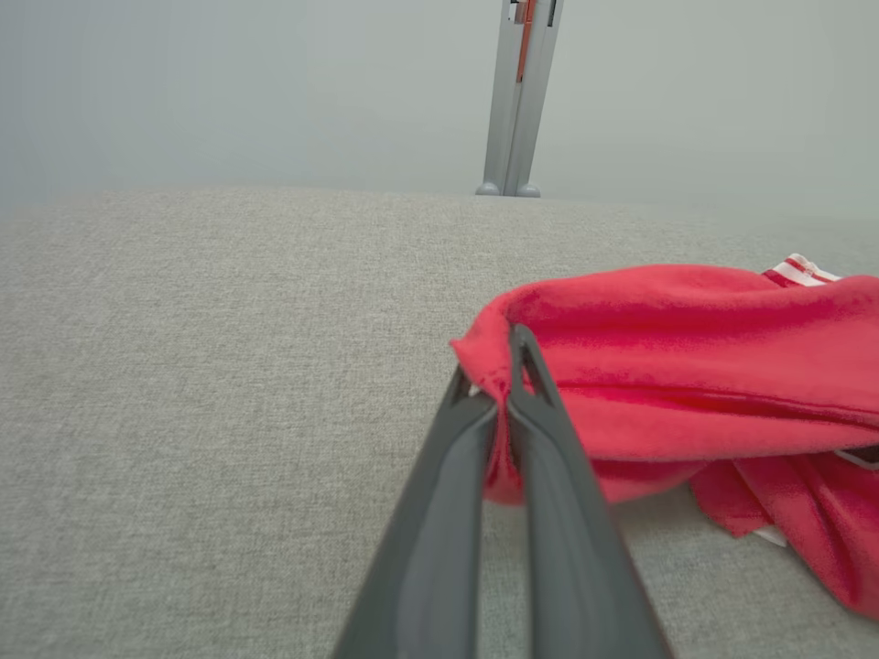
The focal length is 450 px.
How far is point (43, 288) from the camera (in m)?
0.232
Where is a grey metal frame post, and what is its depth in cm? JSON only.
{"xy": [516, 97], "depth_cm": 64.6}
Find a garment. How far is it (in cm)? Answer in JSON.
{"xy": [736, 373], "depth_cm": 14.2}
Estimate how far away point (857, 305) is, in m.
0.179
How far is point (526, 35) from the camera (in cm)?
60.0
